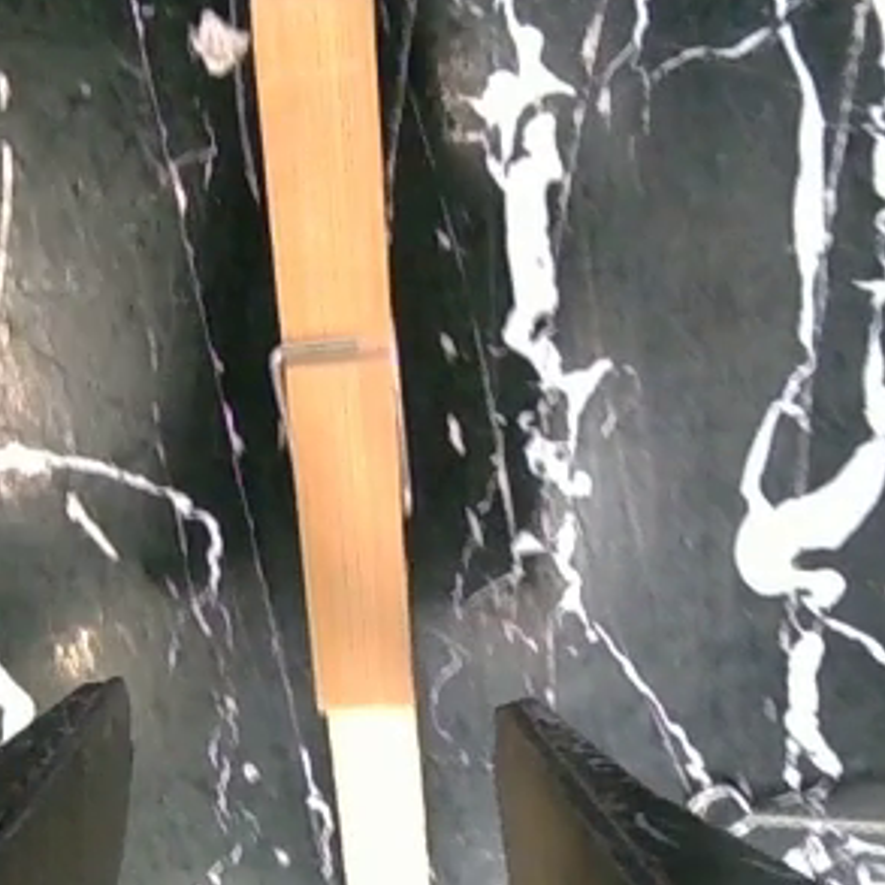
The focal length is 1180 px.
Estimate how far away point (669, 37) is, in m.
0.14
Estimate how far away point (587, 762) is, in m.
0.12
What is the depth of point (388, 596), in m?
0.15
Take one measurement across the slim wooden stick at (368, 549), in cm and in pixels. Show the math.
Physical size ≈ 1.3 cm
Opposite edges: (304, 554), (407, 547)
Size in pixels = sqrt((407 - 304)^2 + (554 - 547)^2) = 103 px
